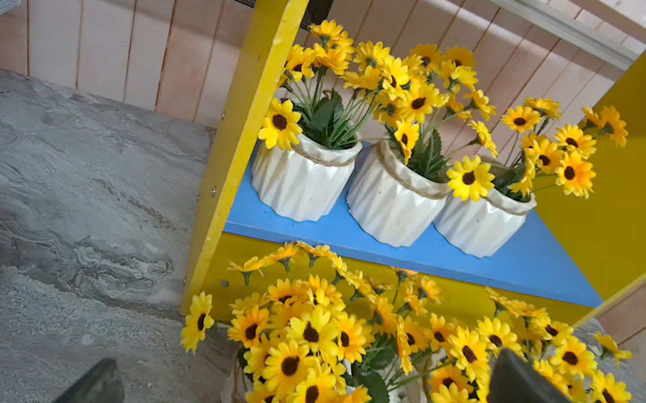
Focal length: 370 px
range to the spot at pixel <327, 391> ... 10.0 in
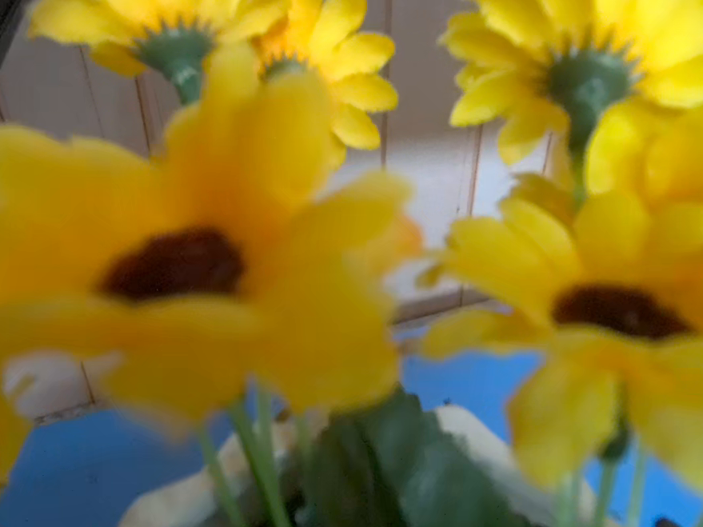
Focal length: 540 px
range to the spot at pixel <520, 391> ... 2.5 in
